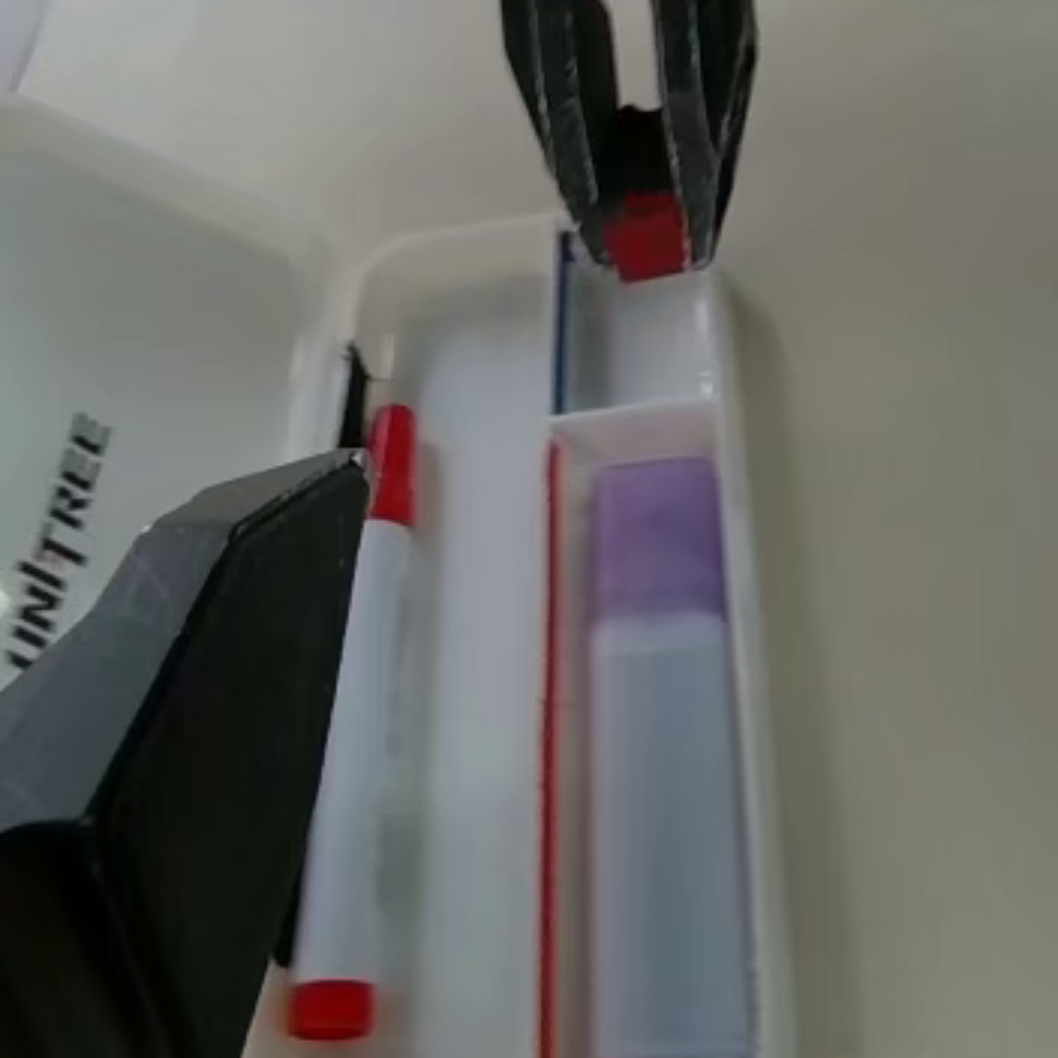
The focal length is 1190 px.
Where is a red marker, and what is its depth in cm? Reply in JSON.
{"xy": [335, 948], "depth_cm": 19.9}
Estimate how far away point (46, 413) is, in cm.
22.5
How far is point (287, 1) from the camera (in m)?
0.389
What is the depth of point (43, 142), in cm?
25.0
